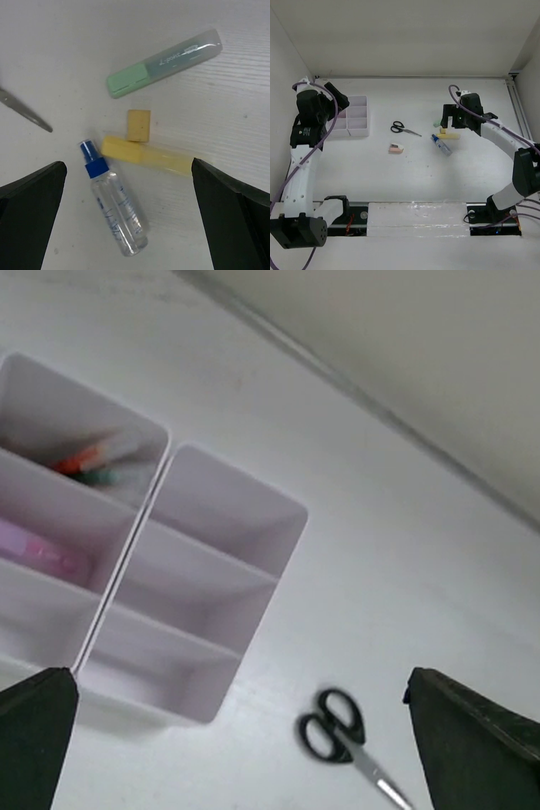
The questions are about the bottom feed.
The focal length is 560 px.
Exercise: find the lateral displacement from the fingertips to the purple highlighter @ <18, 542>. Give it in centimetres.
left 14.0 centimeters
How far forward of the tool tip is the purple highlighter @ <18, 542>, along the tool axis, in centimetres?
16.2 centimeters
